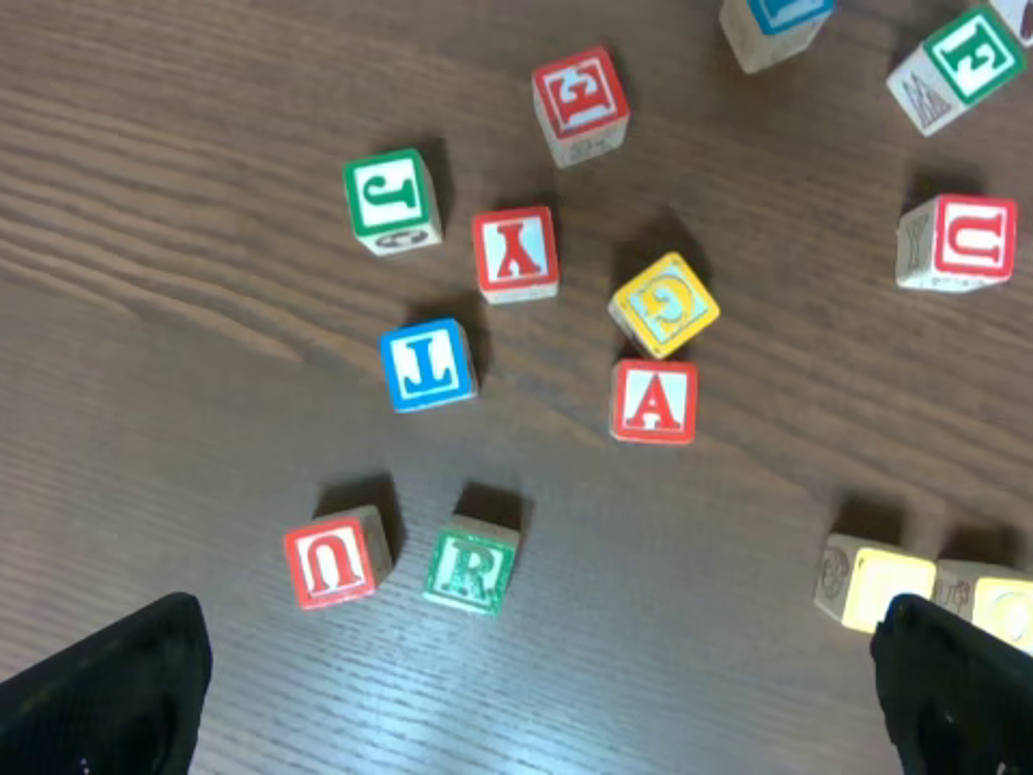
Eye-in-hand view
If the yellow-topped cube at (663, 308) and the pale yellow cube at (1001, 601) traded places, would the pale yellow cube at (1001, 601) then be on the right or left of the yellow-topped cube at (663, 308) in the photo?
Answer: left
Sweeping a sheet leftward across the whole view, which ends up covered first: the pale yellow cube at (1001, 601) or the yellow-topped cube at (663, 308)?
Answer: the pale yellow cube
Reading the photo as a north-up map, which of the yellow-topped cube at (663, 308) or the pale yellow cube at (1001, 601) would you reach first when walking in from its northern edge?
Answer: the yellow-topped cube
